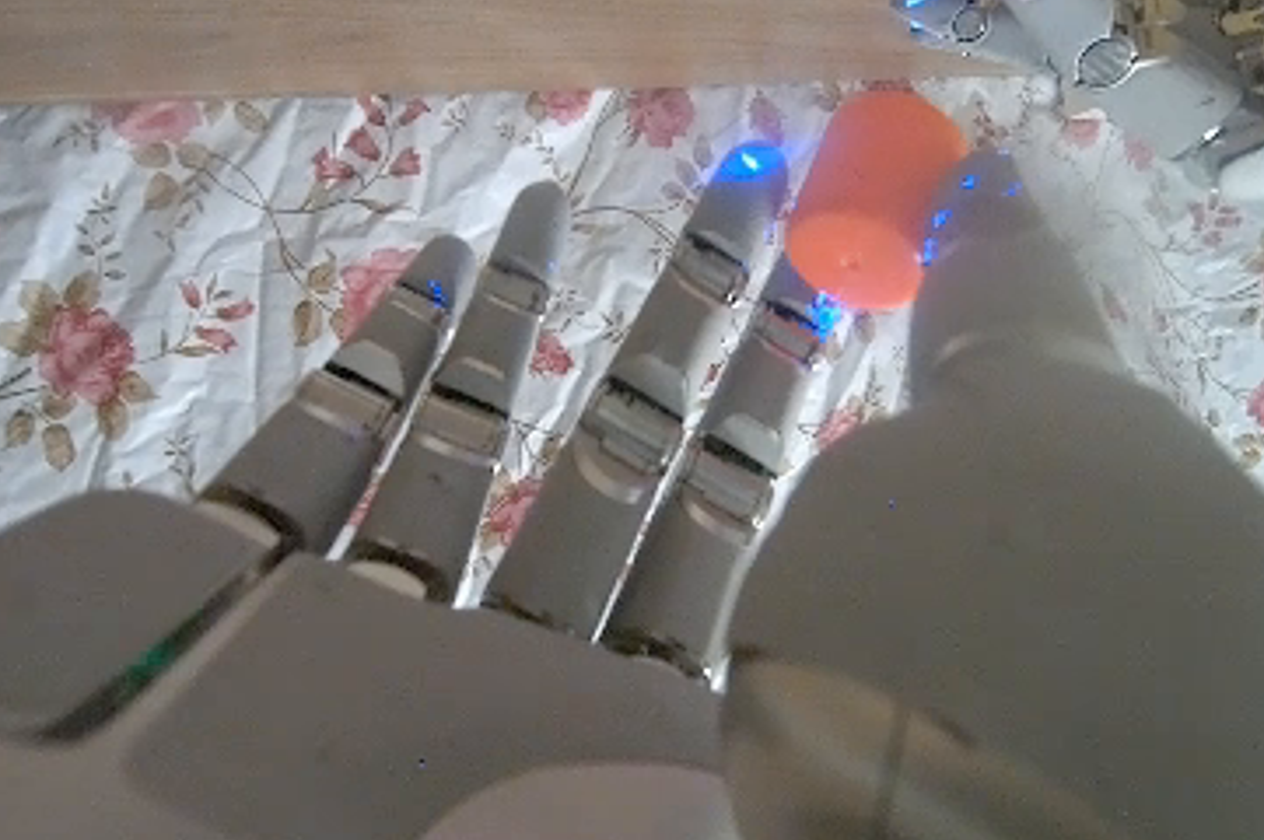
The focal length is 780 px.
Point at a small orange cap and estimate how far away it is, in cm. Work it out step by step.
Pixel: (873, 197)
Endpoints: (837, 299), (911, 88)
Size in pixels = sqrt((911 - 837)**2 + (299 - 88)**2) = 224 px
Physical size ~ 3.5 cm
Distance from the camera = focal length * physical size / size in pixels = 780 * 3.5 / 224 = 12.2 cm
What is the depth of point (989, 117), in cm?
77.1
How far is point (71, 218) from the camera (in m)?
0.500
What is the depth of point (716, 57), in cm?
59.8
